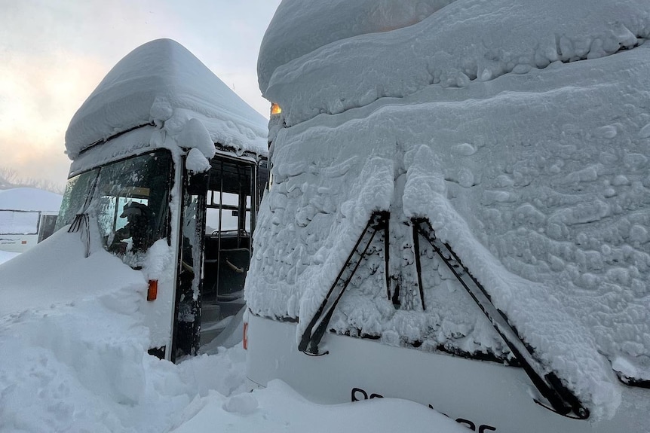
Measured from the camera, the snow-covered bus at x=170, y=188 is 12.1 feet away.
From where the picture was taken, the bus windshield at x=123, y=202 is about 12.4 feet away.
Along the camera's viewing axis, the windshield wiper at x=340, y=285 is 6.2 feet out.
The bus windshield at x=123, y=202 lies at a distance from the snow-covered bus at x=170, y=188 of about 1.7 feet.
